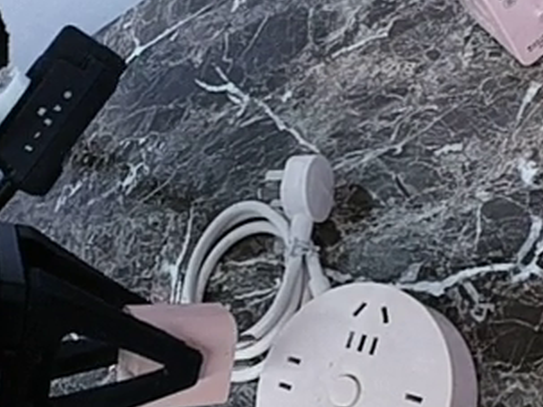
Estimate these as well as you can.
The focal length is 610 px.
**What's the distance to point (518, 15) from the camera position?
[A] 269 mm [B] 156 mm**
[A]

**From this vantage point, how far off is point (482, 273)?
[A] 266 mm [B] 532 mm [C] 133 mm [D] 67 mm**
[A]

**Tell me how far into the scene point (456, 104) sits, measured from the camera.
[A] 316 mm [B] 577 mm**
[A]

**Pick the farther one: point (242, 345) or point (128, 174).
[A] point (242, 345) [B] point (128, 174)**
[B]

